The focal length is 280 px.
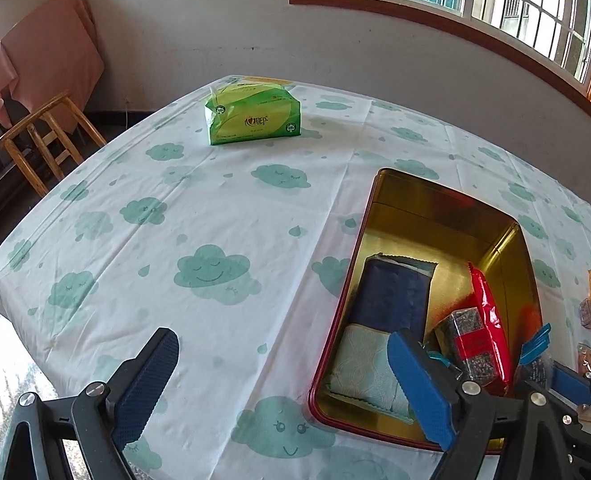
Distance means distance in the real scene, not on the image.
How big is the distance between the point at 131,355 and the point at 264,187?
222mm

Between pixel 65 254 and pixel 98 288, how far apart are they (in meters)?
0.084

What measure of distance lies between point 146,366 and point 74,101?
2.185 metres

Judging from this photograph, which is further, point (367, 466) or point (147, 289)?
point (147, 289)

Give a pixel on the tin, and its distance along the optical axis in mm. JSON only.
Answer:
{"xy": [432, 218], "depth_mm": 281}

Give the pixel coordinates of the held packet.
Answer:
[533,348]

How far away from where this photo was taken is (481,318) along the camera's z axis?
0.171m

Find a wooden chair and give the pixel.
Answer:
(59, 130)

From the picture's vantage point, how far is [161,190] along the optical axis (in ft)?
0.990

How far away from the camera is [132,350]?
0.580 feet

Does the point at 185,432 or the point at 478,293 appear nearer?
the point at 185,432

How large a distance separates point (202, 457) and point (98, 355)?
118 millimetres

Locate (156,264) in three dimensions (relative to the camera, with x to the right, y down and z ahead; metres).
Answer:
(-0.129, 0.022, 0.233)

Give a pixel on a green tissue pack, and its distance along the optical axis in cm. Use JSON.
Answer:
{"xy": [251, 113], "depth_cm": 35.3}

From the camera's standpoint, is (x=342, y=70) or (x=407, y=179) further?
(x=342, y=70)

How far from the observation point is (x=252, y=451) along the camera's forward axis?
13.9 cm

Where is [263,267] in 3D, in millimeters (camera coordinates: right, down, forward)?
(-28, 24, 238)

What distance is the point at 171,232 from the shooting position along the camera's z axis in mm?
259

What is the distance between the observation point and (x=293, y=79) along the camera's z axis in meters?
1.179

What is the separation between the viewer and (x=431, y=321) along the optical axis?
0.210m

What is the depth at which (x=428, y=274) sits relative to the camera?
0.650 ft
